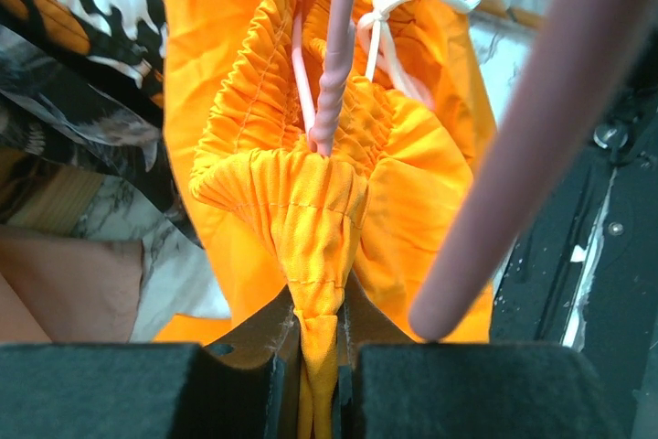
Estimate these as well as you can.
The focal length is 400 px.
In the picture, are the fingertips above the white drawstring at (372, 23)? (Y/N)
N

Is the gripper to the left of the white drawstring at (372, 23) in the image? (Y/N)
Y

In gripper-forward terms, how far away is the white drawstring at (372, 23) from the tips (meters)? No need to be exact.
~0.09 m

